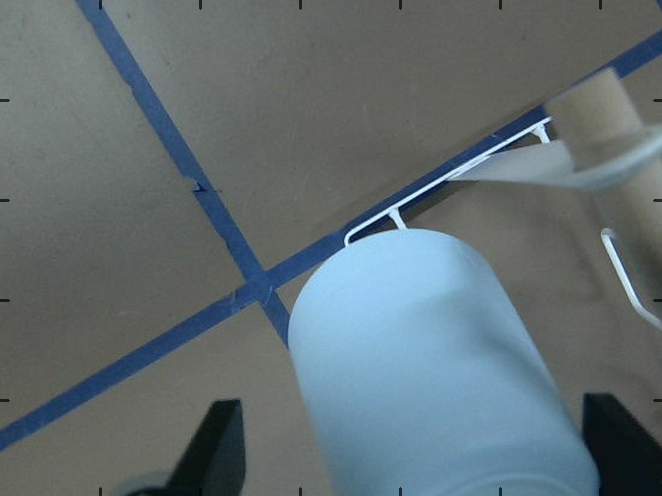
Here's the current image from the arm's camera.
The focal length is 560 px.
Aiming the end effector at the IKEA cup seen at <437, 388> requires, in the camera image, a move up.
